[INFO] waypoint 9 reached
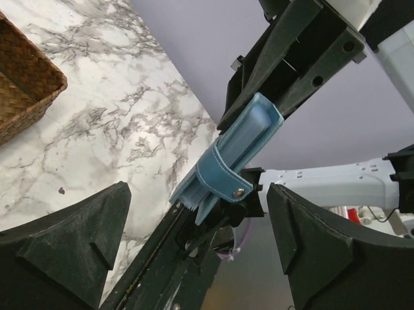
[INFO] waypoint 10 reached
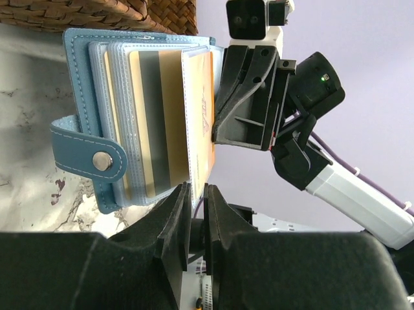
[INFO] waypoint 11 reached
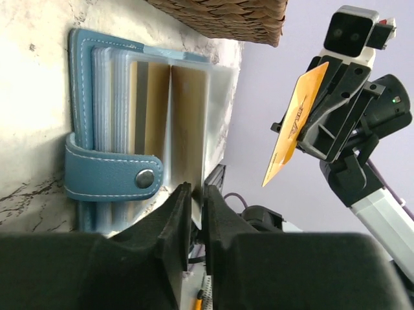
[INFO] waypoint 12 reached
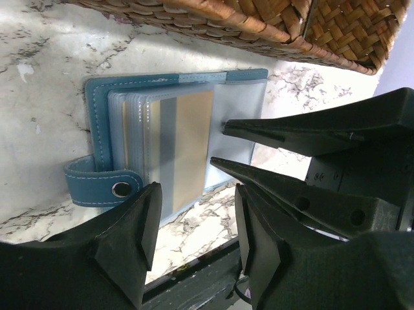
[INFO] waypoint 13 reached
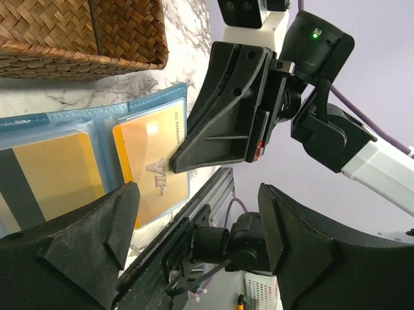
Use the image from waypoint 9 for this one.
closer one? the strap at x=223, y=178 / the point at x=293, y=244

The point at x=293, y=244

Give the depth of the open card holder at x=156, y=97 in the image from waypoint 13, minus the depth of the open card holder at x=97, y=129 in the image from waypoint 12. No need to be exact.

32 mm

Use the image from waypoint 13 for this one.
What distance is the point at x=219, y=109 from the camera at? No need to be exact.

Around 202 mm

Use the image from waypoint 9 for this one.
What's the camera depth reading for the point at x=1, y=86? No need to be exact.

Around 319 mm

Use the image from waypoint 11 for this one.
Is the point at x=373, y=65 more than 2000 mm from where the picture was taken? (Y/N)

N

